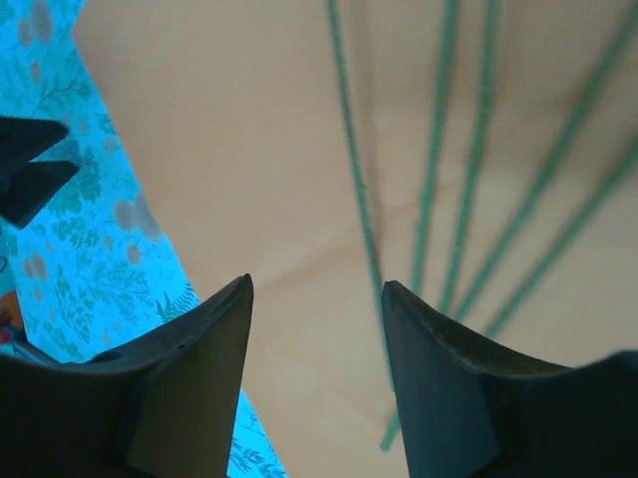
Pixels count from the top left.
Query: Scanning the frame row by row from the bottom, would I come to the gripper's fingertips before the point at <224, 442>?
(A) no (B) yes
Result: (A) no
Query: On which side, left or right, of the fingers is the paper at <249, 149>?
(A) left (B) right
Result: (A) left
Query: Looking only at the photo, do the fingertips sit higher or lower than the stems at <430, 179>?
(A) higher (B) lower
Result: (B) lower
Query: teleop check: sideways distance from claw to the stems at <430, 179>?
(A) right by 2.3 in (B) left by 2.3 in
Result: (A) right by 2.3 in
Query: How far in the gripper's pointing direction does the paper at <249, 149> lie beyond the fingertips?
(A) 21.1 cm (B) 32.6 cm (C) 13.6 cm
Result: (C) 13.6 cm
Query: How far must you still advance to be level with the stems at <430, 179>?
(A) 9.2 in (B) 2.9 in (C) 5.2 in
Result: (B) 2.9 in
